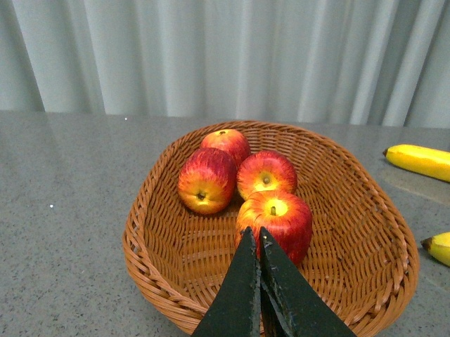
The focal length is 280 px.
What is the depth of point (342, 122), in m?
0.65
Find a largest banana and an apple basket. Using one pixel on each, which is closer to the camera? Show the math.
Largest banana: at (429, 161), depth ≈ 41.9 cm
Apple basket: at (360, 263), depth ≈ 24.3 cm
Compare the depths: 24.3 < 41.9
Closer: apple basket
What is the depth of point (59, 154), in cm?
47.8
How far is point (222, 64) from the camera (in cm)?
61.5
